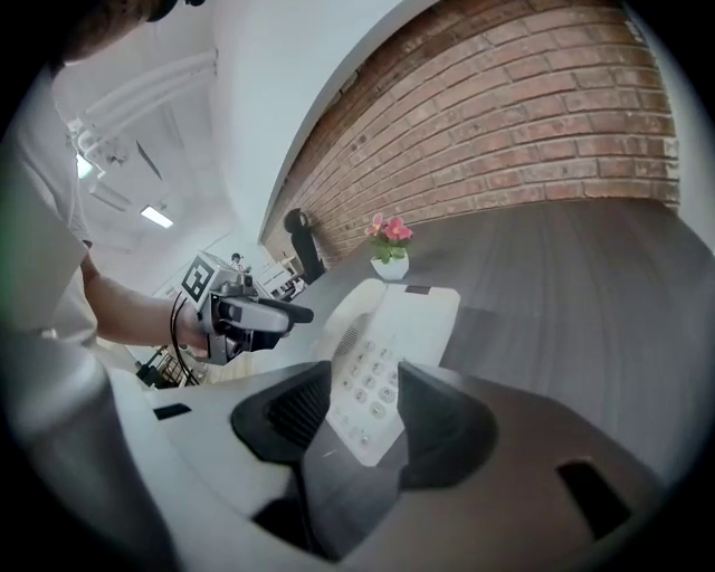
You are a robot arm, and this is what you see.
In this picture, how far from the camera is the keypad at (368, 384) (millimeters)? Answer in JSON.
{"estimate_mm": 172}
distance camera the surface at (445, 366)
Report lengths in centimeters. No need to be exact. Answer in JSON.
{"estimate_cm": 18}
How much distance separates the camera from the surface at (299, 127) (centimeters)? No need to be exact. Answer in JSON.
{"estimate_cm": 61}
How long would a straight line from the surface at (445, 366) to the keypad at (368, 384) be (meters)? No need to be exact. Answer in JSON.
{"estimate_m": 0.10}
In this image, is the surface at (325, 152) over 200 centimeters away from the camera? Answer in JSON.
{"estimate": false}
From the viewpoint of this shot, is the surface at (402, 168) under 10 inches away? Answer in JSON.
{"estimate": false}
